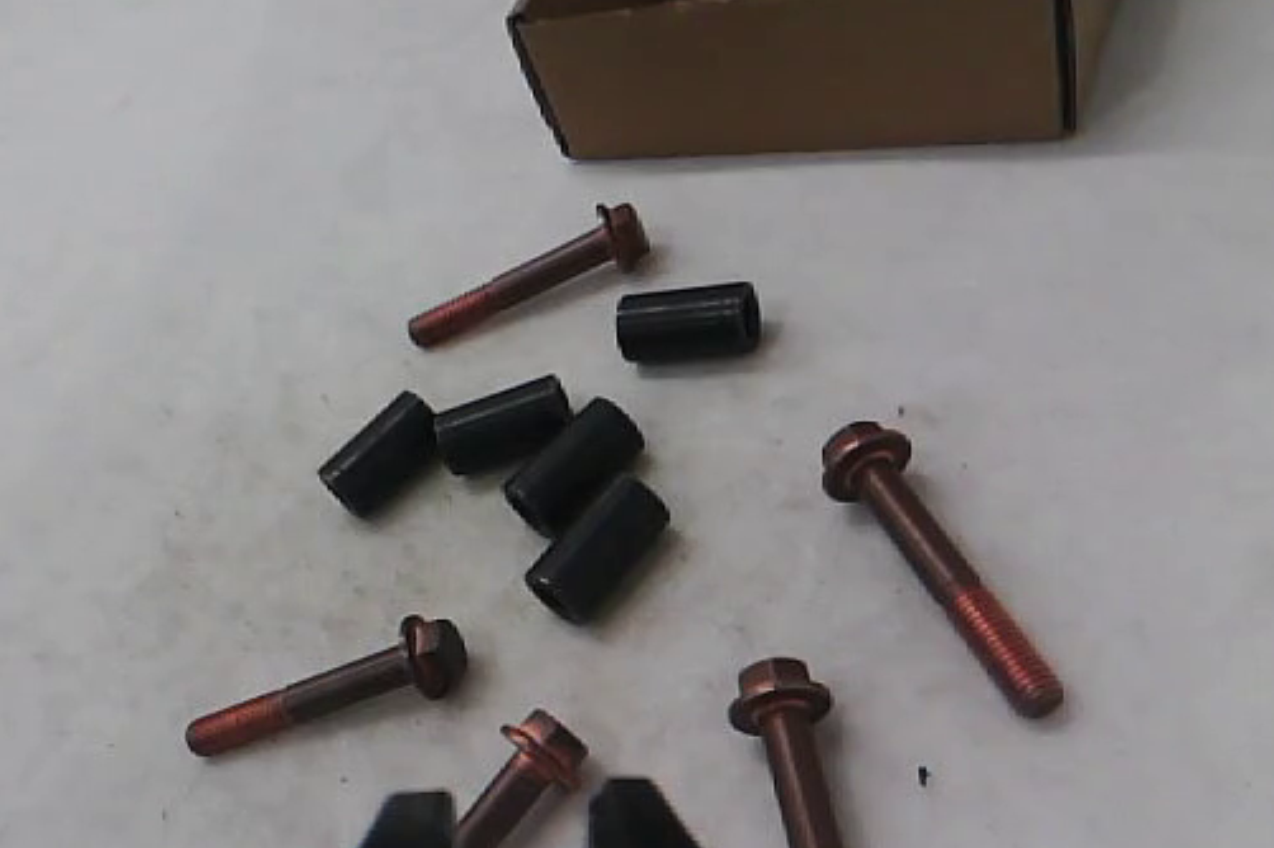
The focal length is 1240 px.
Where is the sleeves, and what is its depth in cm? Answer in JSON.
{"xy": [572, 465], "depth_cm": 29.2}
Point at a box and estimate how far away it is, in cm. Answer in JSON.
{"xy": [803, 77], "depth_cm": 32.2}
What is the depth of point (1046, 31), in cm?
28.7
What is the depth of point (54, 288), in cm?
46.8
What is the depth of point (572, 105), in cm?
35.9
